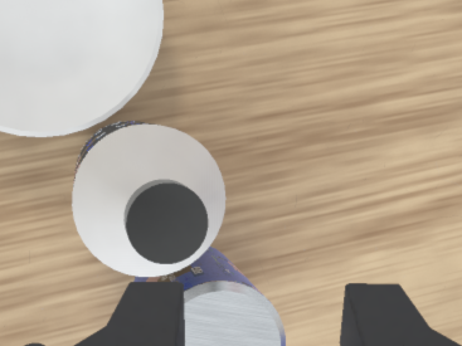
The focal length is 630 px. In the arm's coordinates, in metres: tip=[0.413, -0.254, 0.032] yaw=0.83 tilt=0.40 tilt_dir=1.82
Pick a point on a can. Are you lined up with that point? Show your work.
Can: pixel (225, 339)
Spot straight below the gripper: (173, 213)
Offset right in the picture ≈ 0.038 m
Offset up in the picture ≈ -0.079 m
Picture right, in the arm's axes = (cos(yaw), sin(yaw)) = (cos(0.83), sin(0.83)) = (0.675, 0.738)
Picture up, in the arm's axes = (-sin(yaw), cos(yaw)) = (-0.738, 0.675)
Move = offset right × picture right + offset up × picture up = 0.038 × (0.675, 0.738) + (-0.079) × (-0.738, 0.675) = (0.084, -0.025) m
Target = tip + move = (0.413, -0.254) + (0.084, -0.025) = (0.497, -0.279) m
Length of the move = √(0.084² + (-0.025)²) = 0.088 m
Lined up (within 0.02 m)? 0.088 ≥ 0.02, so no
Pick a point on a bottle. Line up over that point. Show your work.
Bottle: pixel (155, 206)
Spot straight below the gripper: (173, 213)
Offset right in the picture ≈ -0.006 m
Offset up in the picture ≈ 0.002 m
Picture right, in the arm's axes = (cos(yaw), sin(yaw)) = (cos(0.83), sin(0.83)) = (0.675, 0.738)
Picture up, in the arm's axes = (-sin(yaw), cos(yaw)) = (-0.738, 0.675)
Move = offset right × picture right + offset up × picture up = -0.006 × (0.675, 0.738) + 0.002 × (-0.738, 0.675) = (-0.006, -0.003) m
Target = tip + move = (0.413, -0.254) + (-0.006, -0.003) = (0.407, -0.257) m
Length of the move = √((-0.006)² + (-0.003)²) = 0.007 m
Already lined up (within 0.02 m)? 0.007 < 0.02, so yes
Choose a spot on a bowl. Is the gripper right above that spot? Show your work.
Bowl: pixel (32, 8)
Spot straight below the gripper: (173, 213)
Offset right in the picture ≈ -0.061 m
Offset up in the picture ≈ 0.100 m
Picture right, in the arm's axes = (cos(yaw), sin(yaw)) = (cos(0.83), sin(0.83)) = (0.675, 0.738)
Picture up, in the arm's axes = (-sin(yaw), cos(yaw)) = (-0.738, 0.675)
Move = offset right × picture right + offset up × picture up = -0.061 × (0.675, 0.738) + 0.100 × (-0.738, 0.675) = (-0.115, 0.022) m
Target = tip + move = (0.413, -0.254) + (-0.115, 0.022) = (0.298, -0.232) m
Length of the move = √((-0.115)² + 0.022²) = 0.117 m
Lined up (within 0.02 m)? 0.117 ≥ 0.02, so no
